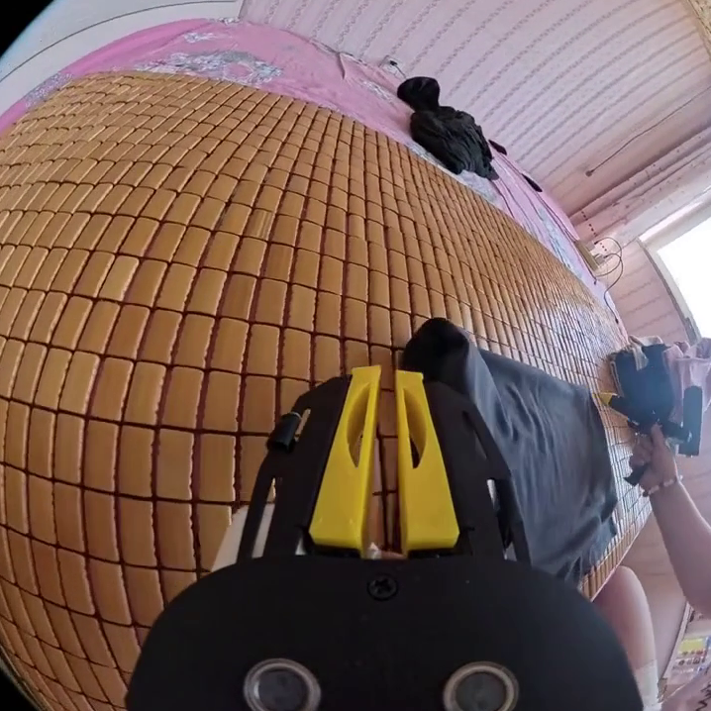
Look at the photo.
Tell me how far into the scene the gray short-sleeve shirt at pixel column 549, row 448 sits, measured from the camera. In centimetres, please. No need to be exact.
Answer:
It's roughly 26 centimetres from the lens.
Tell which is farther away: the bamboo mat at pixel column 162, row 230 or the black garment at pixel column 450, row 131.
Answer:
That would be the black garment.
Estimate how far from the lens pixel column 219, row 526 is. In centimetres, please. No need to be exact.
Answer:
Pixel column 219, row 526 sits about 12 centimetres away.
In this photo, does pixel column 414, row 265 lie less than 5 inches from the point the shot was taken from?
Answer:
no
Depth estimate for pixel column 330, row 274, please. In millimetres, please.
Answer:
About 217 millimetres from the camera.
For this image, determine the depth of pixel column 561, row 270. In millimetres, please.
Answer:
Depth: 611 millimetres.
